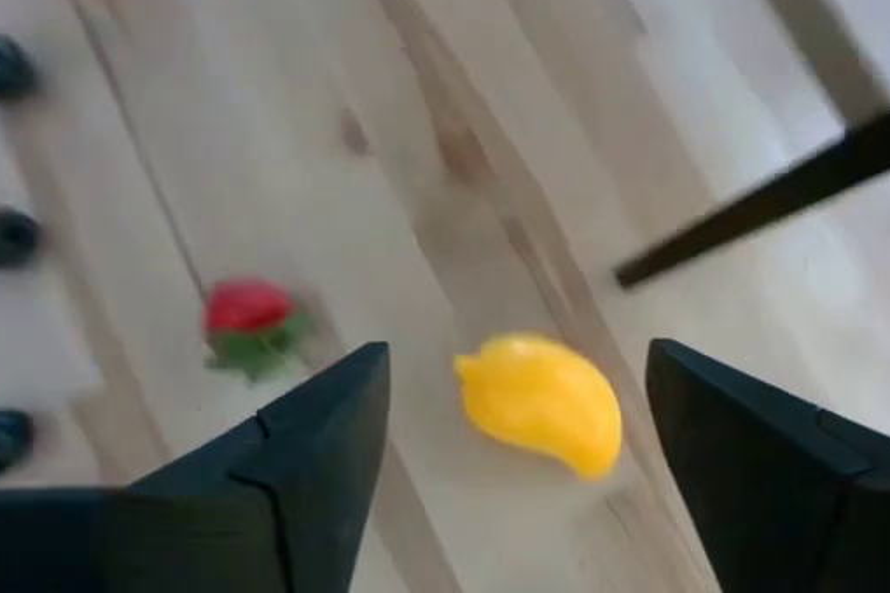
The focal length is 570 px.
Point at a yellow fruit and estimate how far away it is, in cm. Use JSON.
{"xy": [537, 399], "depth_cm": 19.8}
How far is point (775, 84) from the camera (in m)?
0.273
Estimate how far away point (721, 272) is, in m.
0.248
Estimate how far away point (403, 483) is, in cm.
21.7
